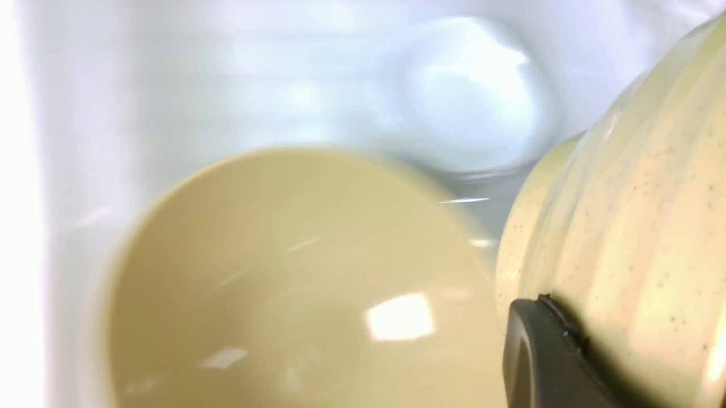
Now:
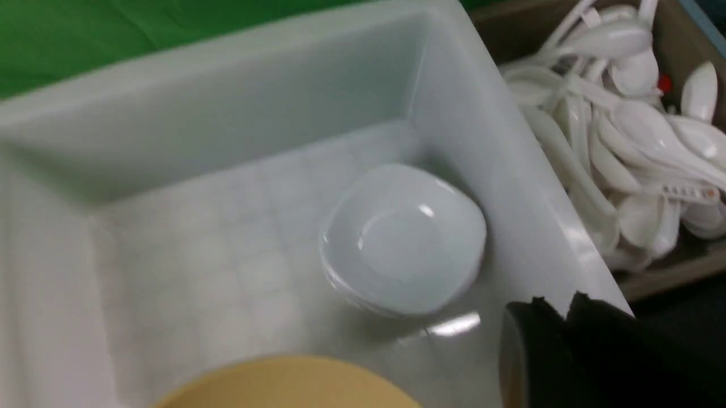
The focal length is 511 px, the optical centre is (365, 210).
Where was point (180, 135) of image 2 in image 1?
out of view
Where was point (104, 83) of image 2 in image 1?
out of view
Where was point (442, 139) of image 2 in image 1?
[522, 18]
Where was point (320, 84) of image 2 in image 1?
out of view
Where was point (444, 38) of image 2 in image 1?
out of view
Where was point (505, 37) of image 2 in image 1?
out of view
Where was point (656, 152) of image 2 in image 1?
out of view
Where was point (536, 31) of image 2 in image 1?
out of view
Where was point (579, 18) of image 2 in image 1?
out of view
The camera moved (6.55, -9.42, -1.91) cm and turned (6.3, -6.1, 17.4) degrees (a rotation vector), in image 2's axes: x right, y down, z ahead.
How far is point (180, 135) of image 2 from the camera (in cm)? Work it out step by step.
Match in image 1: out of view, so can't triangulate
Estimated depth ≈ 46.4 cm
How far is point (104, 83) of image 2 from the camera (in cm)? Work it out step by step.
Match in image 1: out of view, so can't triangulate
Estimated depth ≈ 39.9 cm
